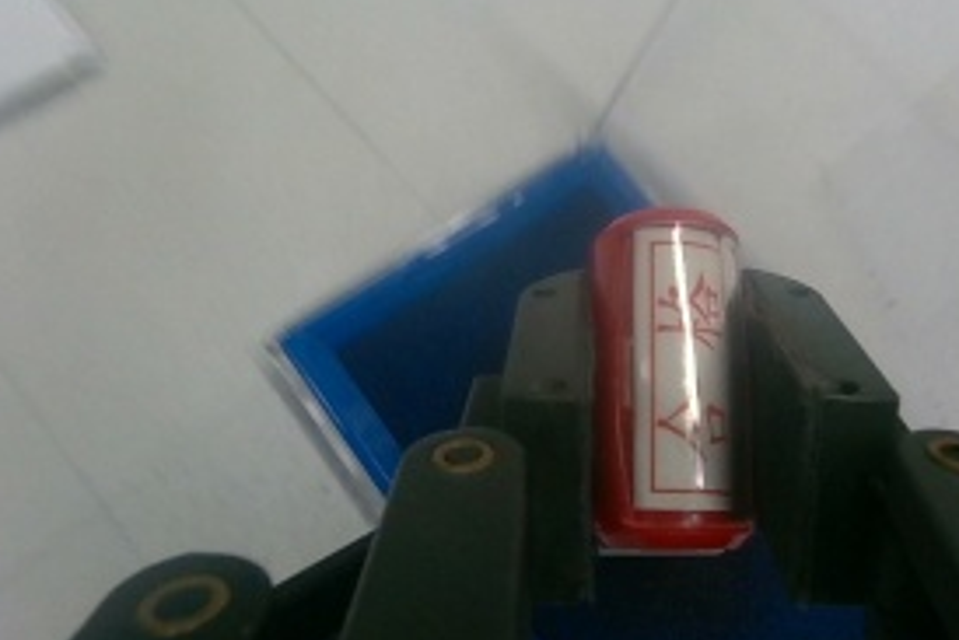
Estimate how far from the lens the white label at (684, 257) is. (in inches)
The camera is 3.7 in from the white label at (684, 257).
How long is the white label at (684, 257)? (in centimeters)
Best guess, 3.3 cm.
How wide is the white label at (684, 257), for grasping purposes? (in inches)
Approximately 0.4 in.
